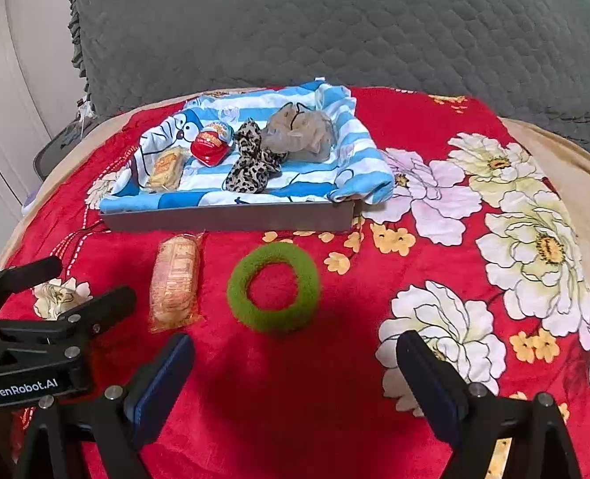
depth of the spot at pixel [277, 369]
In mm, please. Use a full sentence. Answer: The spot at pixel [277, 369] lies at roughly 173 mm from the camera.
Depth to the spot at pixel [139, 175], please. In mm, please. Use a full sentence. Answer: The spot at pixel [139, 175] has a depth from the camera of 336 mm.
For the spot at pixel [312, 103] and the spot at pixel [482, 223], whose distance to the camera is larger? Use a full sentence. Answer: Comparing the spot at pixel [312, 103] with the spot at pixel [482, 223], the object at greater depth is the spot at pixel [312, 103].
